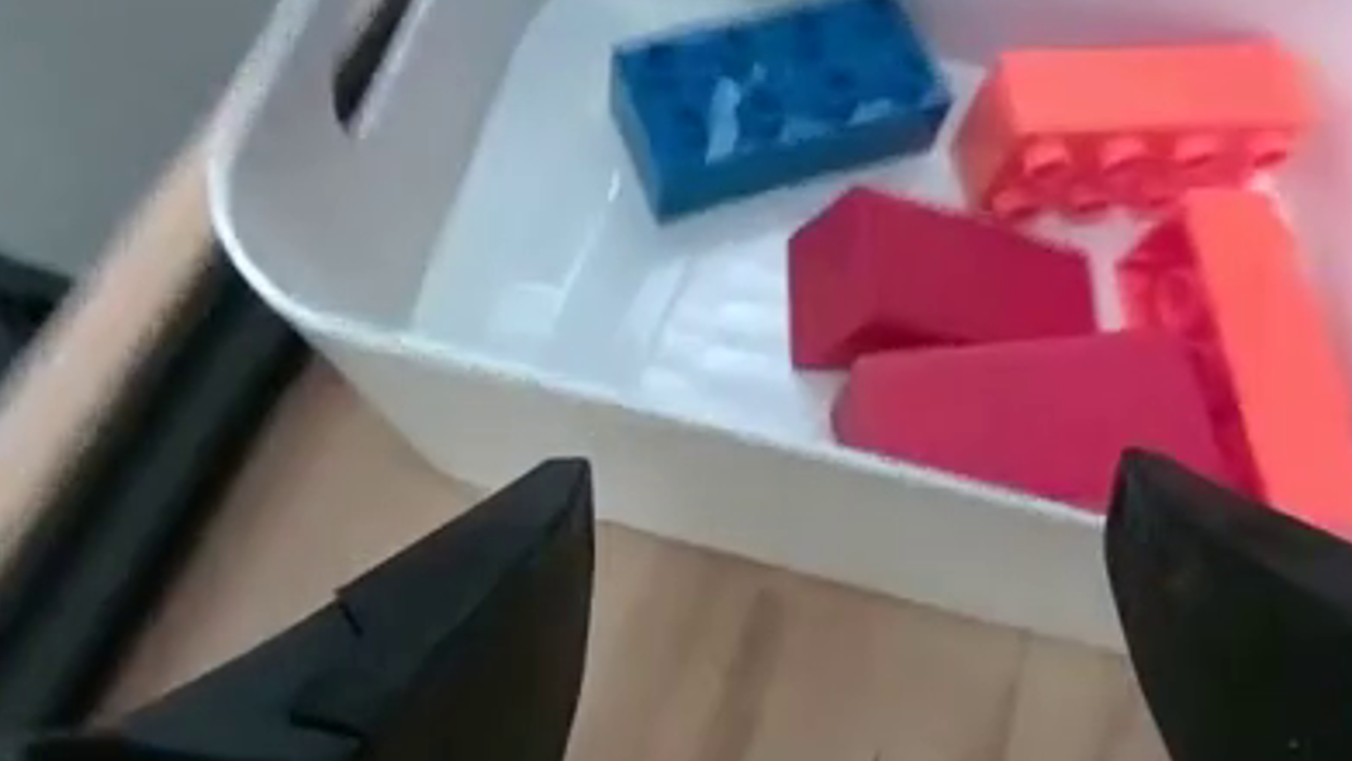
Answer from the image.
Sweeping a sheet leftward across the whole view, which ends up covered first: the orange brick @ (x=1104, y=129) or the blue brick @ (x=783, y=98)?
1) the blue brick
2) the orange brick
2) the orange brick
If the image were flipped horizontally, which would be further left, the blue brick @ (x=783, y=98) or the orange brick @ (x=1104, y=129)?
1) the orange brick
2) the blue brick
1) the orange brick
